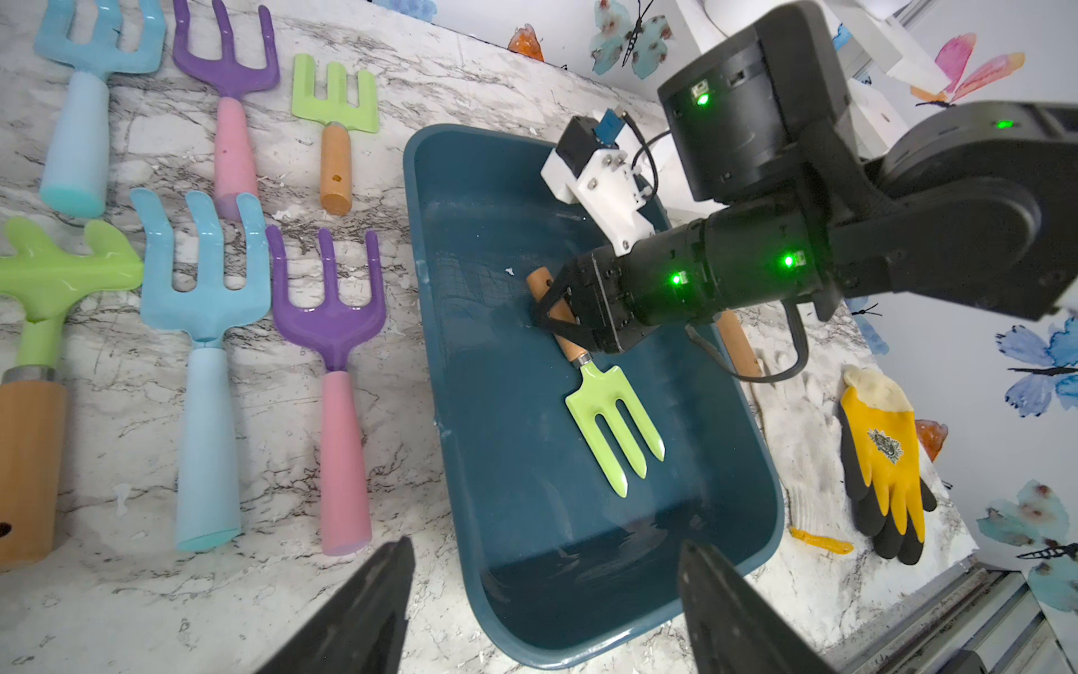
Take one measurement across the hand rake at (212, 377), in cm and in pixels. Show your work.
True size ≈ 20.7 cm
Edge pixels: (197, 191), (226, 541)
Apparent size = √((226 − 197)² + (541 − 191)²) = 351 px
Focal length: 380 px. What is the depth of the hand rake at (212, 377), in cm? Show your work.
Distance from the camera = focal length × true size ÷ apparent size = 380 × 20.7 ÷ 351 = 22.4 cm
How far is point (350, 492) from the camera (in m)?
0.221
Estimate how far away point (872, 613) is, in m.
0.371
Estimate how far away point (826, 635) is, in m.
0.338
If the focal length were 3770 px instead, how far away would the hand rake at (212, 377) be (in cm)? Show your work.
Distance from the camera = focal length × true size ÷ apparent size = 3770 × 20.7 ÷ 351 = 222.3 cm
